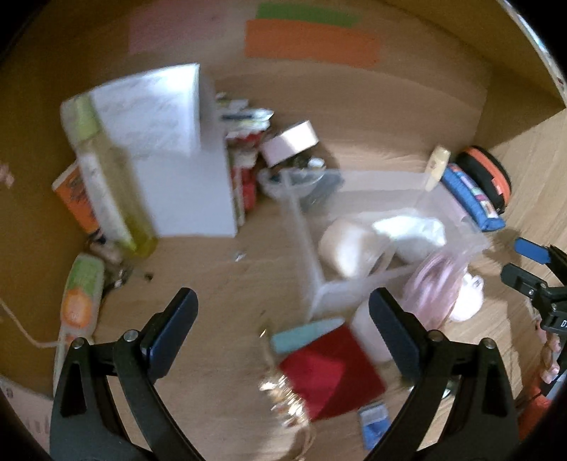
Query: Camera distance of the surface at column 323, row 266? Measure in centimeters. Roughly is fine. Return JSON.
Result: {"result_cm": 24}
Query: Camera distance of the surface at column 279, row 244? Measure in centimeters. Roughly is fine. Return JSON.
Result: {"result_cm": 28}
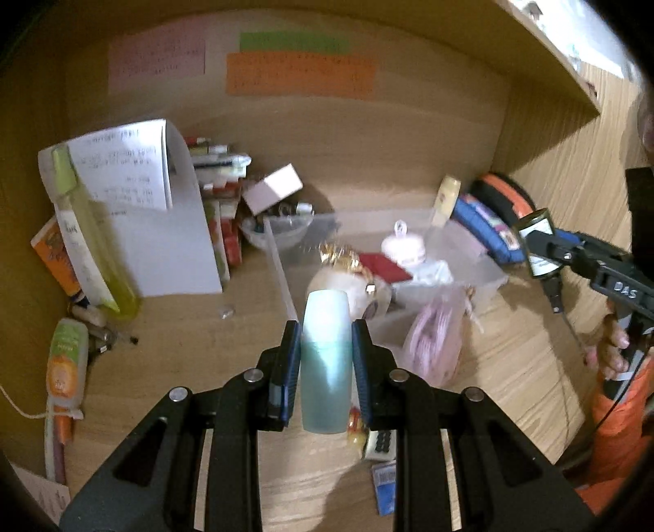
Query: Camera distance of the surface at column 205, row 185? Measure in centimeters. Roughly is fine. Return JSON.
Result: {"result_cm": 21}
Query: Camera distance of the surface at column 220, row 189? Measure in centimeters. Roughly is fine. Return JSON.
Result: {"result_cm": 22}
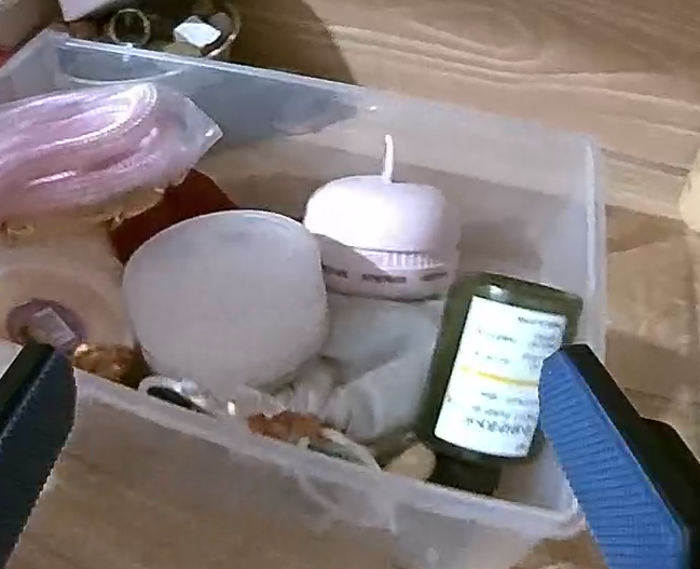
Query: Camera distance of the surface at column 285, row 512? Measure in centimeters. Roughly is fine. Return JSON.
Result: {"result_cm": 19}
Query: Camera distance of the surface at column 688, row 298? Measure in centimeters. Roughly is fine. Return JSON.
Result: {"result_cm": 28}
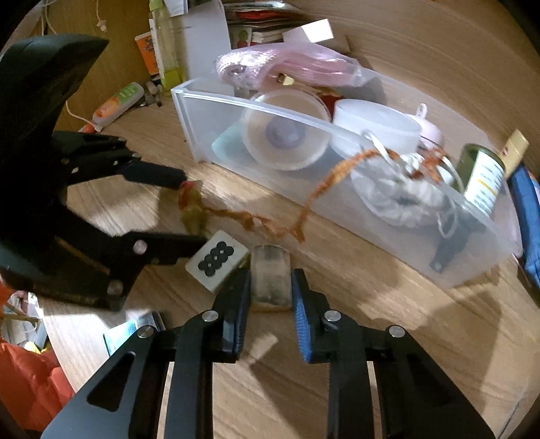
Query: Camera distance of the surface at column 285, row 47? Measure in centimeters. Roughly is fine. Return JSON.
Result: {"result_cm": 11}
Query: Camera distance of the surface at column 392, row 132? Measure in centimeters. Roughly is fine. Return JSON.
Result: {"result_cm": 10}
